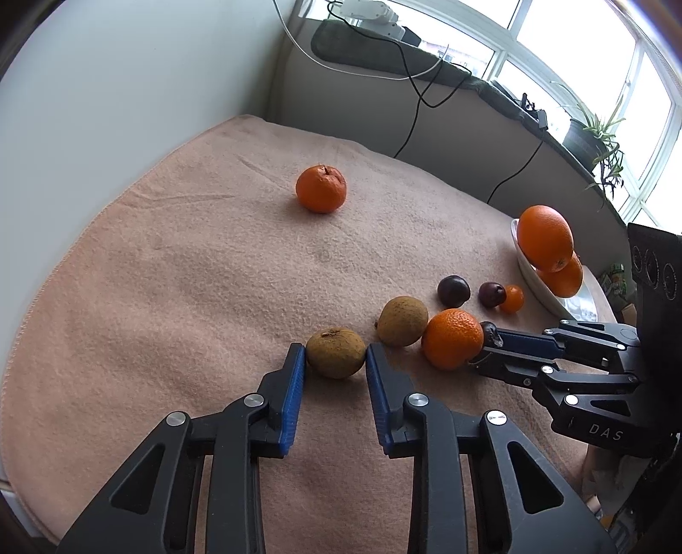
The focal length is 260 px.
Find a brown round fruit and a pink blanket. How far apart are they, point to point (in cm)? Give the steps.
Brown round fruit: at (336, 352), depth ≈ 11.2 cm
Pink blanket: at (170, 298), depth ≈ 12.0 cm
Gap across the image ≈ 9.2 cm
Depth gap = 12.0 − 11.2 = 0.8 cm
Total distance = √(gap across the image² + depth gap²) = √(9.2² + 0.8²) = 9.2 cm
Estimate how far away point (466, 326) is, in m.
0.127
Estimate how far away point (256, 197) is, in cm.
19.7
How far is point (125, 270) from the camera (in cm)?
11.8
